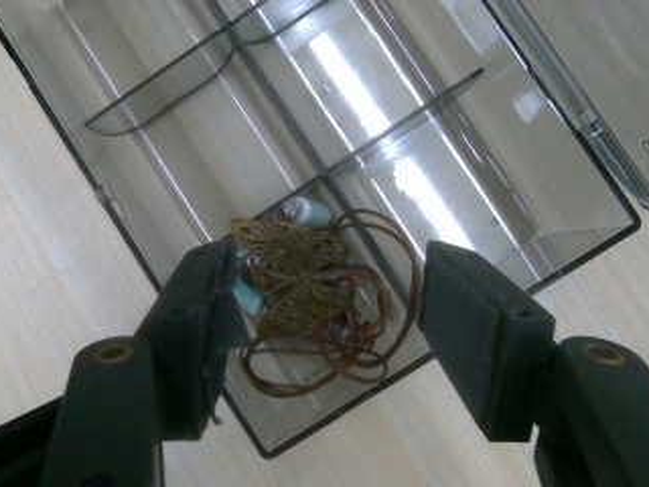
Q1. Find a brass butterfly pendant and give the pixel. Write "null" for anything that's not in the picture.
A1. <299, 276>

